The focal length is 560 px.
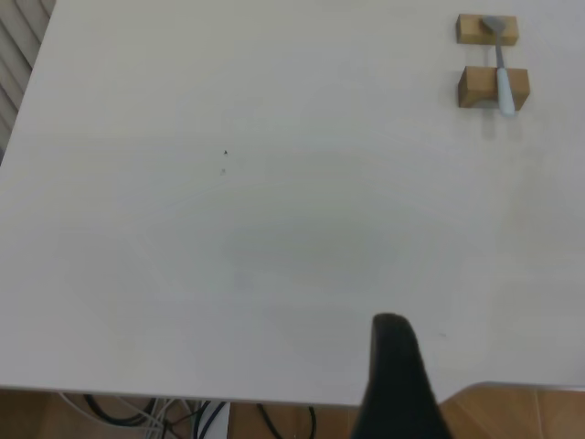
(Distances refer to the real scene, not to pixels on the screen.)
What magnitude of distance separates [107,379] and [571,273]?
0.41m

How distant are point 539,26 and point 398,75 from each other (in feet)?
0.57

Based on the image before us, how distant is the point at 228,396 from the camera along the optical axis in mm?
460

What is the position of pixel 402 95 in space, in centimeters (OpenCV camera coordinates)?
(10.9, -13.7, 58.8)

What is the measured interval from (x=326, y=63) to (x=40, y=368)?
0.41 m

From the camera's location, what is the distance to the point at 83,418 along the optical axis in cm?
126.0

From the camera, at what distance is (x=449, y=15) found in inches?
25.05

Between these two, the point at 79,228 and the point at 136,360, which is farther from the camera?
the point at 79,228

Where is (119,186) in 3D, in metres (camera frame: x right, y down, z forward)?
(-0.174, -0.039, 0.545)

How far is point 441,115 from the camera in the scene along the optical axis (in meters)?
0.58

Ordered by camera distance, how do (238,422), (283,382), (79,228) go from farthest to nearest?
(238,422), (79,228), (283,382)

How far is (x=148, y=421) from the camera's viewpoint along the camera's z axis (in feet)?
4.10

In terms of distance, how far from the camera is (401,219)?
526 millimetres

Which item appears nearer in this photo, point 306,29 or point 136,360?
point 136,360

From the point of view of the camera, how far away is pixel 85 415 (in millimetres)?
1264

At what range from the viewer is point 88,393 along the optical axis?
0.47 m

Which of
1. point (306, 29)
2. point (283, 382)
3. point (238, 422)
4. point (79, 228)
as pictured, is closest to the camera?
point (283, 382)

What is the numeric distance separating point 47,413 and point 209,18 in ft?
3.34

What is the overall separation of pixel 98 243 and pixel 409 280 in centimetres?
28.6

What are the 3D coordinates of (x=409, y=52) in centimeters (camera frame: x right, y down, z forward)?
(12.0, -19.0, 61.4)

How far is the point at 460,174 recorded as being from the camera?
1.793 feet

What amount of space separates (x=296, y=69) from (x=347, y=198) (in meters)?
0.17

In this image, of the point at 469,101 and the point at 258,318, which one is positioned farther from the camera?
the point at 469,101
